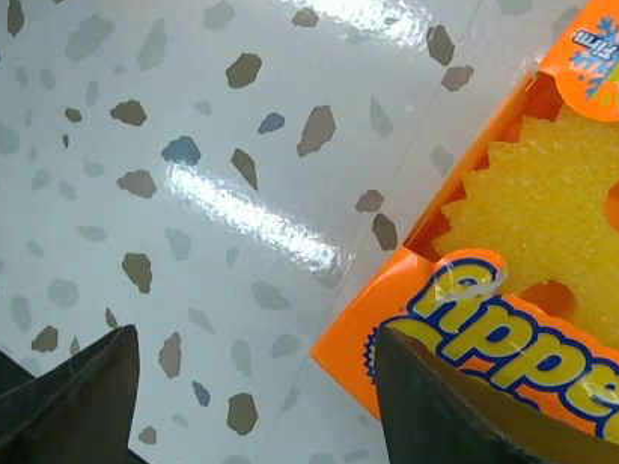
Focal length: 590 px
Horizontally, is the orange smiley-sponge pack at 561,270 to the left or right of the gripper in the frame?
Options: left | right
right
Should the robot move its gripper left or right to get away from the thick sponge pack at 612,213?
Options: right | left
left
